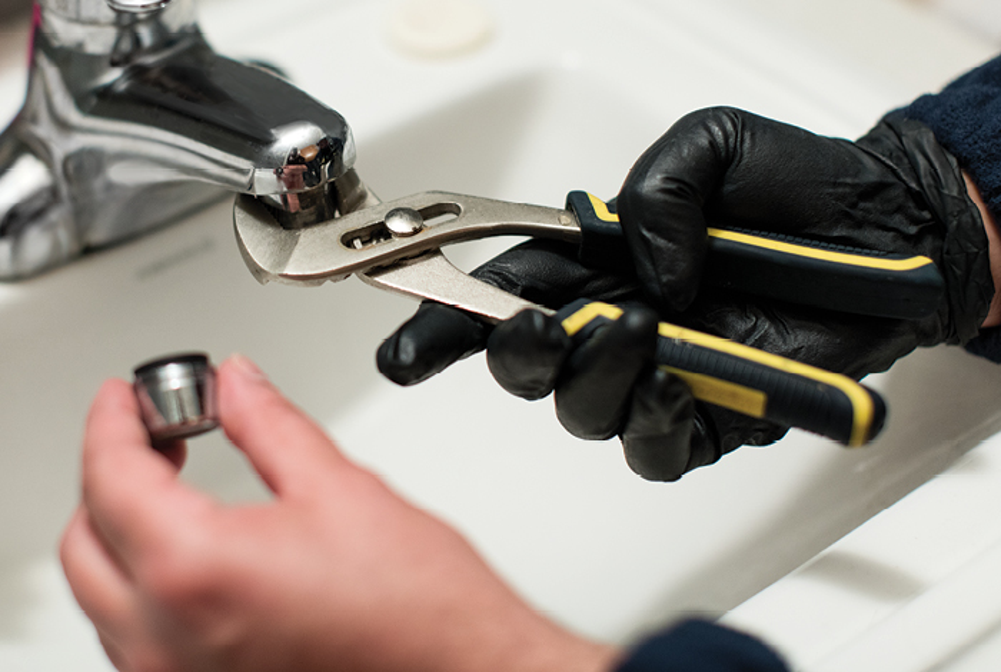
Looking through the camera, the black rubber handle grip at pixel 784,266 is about 14.8 inches away.
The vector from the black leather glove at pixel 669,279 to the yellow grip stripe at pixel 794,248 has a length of 1.6 inches.
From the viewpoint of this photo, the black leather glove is 14.6 inches away.
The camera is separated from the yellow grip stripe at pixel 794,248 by 14.8 inches.
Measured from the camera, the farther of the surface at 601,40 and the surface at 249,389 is the surface at 601,40.
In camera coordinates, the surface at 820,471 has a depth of 17.3 inches.
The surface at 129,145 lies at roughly 15.6 inches from the camera.
